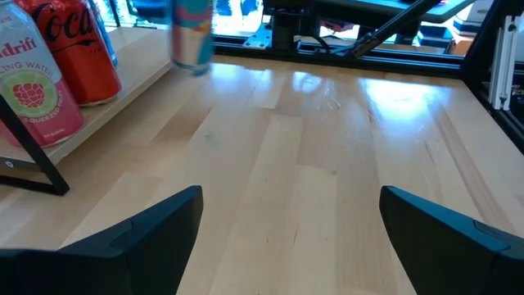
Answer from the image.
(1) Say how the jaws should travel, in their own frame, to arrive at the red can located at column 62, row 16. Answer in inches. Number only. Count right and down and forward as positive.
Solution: [-7.8, -3.5, 6.8]
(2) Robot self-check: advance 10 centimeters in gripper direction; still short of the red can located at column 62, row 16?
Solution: Yes
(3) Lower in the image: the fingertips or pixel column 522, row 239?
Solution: Pixel column 522, row 239
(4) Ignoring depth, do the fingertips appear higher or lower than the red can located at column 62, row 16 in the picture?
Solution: Lower
